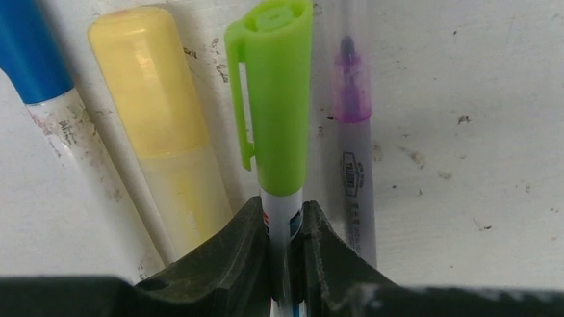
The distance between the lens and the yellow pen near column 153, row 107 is 4.7 in.
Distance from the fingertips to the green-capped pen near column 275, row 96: 3.2 in.
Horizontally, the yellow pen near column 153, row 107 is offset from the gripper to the left.
